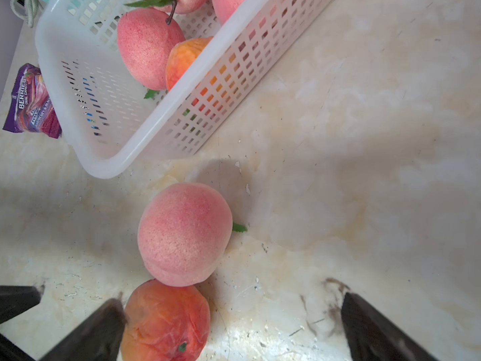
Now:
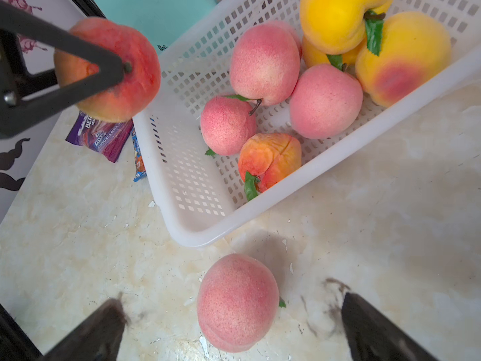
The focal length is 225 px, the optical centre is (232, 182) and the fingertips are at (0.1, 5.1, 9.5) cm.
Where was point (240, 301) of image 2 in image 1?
[175, 222]
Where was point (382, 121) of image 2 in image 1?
out of view
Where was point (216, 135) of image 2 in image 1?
[138, 60]
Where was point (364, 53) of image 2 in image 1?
out of view
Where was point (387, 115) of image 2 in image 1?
out of view
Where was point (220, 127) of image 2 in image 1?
[139, 48]
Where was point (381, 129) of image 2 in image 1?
out of view
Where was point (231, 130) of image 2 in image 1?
[153, 50]
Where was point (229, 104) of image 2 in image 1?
[142, 16]
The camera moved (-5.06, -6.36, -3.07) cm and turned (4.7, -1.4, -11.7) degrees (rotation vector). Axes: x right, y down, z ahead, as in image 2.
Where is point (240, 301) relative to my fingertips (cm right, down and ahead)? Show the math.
In image 1: (175, 222)
Lens distortion: small, but non-square pixels can throw off triangulation
Depth ≈ 19.5 cm
Right of the camera ≈ 0.7 cm
Down from the camera ≈ 9.6 cm
Offset = (right, down, depth) − fingertips = (0.7, 9.6, 19.5) − (0.1, 5.1, 9.5) = (0.6, 4.5, 10.0) cm
Is that point where the fingertips would close? no
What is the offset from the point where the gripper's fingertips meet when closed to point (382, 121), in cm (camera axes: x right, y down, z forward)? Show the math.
In image 1: out of view, so can't triangulate
Depth ≈ 17.2 cm
Right of the camera ≈ 11.5 cm
Down from the camera ≈ -4.3 cm
Offset = (right, down, depth) − fingertips = (11.5, -4.3, 17.2) − (0.1, 5.1, 9.5) = (11.4, -9.4, 7.7) cm
Is that point where the fingertips would close? no
